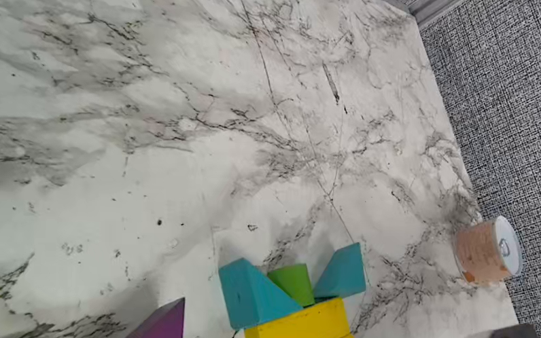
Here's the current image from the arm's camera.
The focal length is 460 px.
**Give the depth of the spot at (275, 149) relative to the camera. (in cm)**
about 39.5 centimetres

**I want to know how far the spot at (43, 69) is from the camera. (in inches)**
about 11.5 inches

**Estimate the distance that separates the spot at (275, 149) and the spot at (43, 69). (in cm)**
about 17.0 centimetres

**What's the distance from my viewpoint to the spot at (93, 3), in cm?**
about 32.8 centimetres

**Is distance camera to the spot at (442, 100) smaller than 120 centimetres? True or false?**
true

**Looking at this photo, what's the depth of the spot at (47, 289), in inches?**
about 10.1 inches

